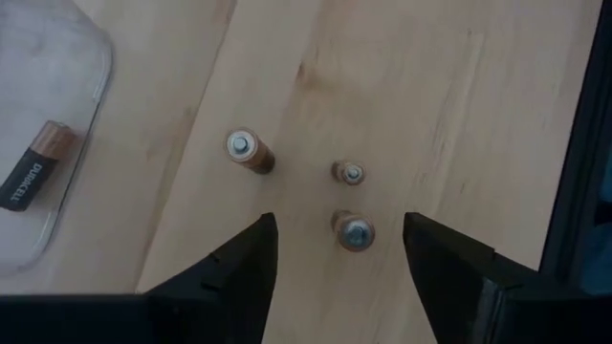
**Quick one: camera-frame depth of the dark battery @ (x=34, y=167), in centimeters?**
About 16 cm

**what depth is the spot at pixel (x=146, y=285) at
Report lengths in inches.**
About 6 in

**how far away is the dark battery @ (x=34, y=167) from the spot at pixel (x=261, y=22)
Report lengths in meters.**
About 0.14 m

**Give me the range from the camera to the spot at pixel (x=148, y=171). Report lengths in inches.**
About 7 in

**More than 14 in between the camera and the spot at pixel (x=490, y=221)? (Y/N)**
N

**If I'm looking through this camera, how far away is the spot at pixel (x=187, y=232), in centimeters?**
About 16 cm

